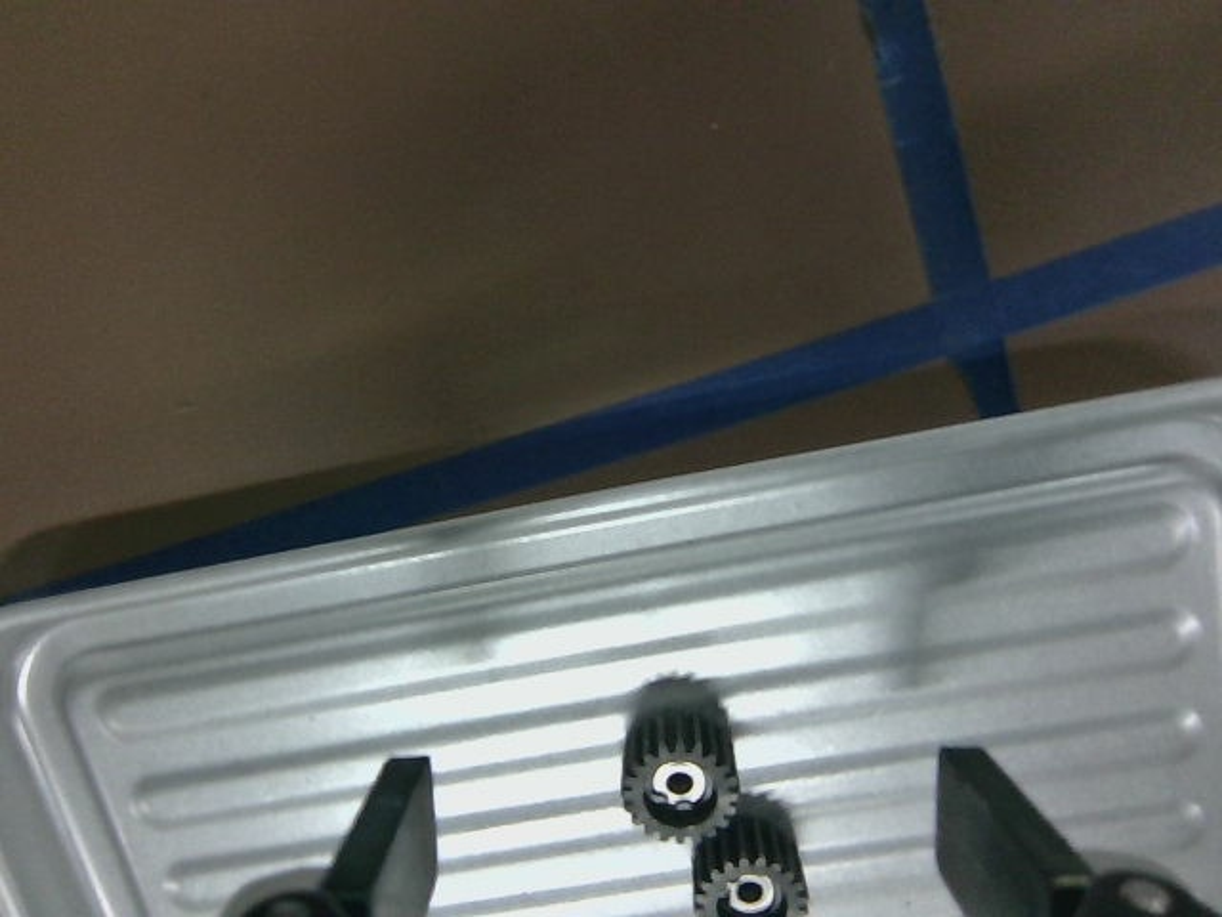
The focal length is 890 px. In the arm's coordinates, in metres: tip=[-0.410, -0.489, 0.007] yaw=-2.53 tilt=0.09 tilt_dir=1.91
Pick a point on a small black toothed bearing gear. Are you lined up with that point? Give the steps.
Small black toothed bearing gear: pixel (680, 778)
Spot straight below the gripper: (679, 770)
Gap right in the image ≈ 0.000 m
Gap up in the image ≈ -0.005 m
Image right, in the arm's axes = (cos(yaw), sin(yaw)) = (cos(-2.53), sin(-2.53)) = (-0.819, -0.574)
Image up, in the arm's axes = (-sin(yaw), cos(yaw)) = (0.574, -0.819)
Move = gap right × image right + gap up × image up = 0.000 × (-0.819, -0.574) + (-0.005) × (0.574, -0.819) = (-0.003, 0.004) m
Target = tip + move = (-0.410, -0.489) + (-0.003, 0.004) = (-0.413, -0.485) m
Distance to move = √((-0.003)² + 0.004²) = 0.005 m
Lined up (within 0.02 m)? 0.005 < 0.02, so yes
